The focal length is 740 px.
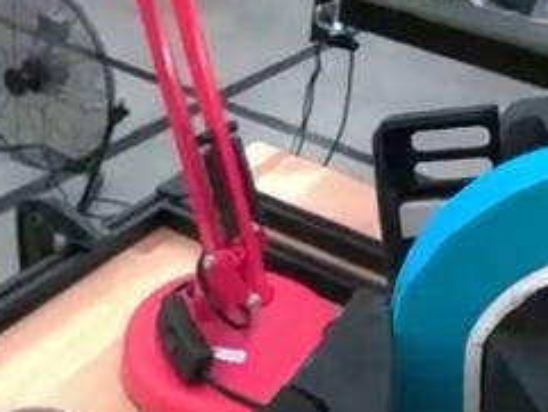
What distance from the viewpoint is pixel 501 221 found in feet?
0.286

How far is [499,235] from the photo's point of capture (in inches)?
3.45

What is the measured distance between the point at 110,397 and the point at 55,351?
0.055m

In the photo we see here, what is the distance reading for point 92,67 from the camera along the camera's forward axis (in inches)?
81.04

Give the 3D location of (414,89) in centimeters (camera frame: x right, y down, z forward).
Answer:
(60.5, -49.4, 308.2)

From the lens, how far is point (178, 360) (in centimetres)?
44.9

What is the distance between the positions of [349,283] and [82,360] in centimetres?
19.5

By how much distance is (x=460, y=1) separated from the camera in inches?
31.36

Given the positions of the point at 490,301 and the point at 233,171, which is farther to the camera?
the point at 233,171

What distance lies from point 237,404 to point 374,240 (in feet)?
0.728

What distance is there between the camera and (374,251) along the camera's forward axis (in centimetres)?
59.4

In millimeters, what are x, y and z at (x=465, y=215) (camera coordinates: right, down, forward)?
(24, 1, 91)

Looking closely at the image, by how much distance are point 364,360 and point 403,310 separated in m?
0.012

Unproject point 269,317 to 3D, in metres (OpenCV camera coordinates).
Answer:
(-0.001, 0.074, 0.496)

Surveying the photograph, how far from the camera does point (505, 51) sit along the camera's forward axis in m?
0.764

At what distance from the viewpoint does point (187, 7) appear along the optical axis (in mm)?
413

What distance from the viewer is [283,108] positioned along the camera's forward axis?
2.931 meters

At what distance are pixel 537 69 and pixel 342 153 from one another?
1.880 metres

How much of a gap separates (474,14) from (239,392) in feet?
1.697

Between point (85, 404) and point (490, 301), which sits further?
point (85, 404)
